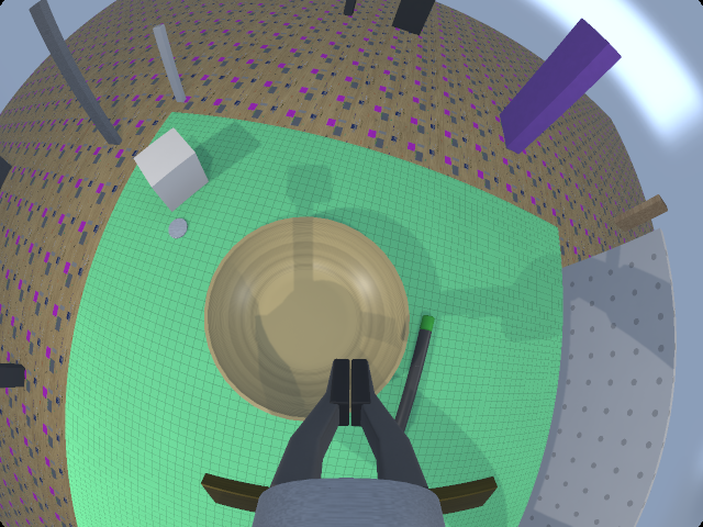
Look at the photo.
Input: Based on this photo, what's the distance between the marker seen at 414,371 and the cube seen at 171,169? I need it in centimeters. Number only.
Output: 28.2
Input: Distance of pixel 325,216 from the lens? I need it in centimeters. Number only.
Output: 26.2
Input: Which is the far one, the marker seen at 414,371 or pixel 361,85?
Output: pixel 361,85
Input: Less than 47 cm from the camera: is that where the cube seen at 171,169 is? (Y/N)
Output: Y
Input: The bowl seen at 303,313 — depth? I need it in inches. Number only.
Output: 9.0
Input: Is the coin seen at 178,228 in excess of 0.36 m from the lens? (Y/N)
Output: N
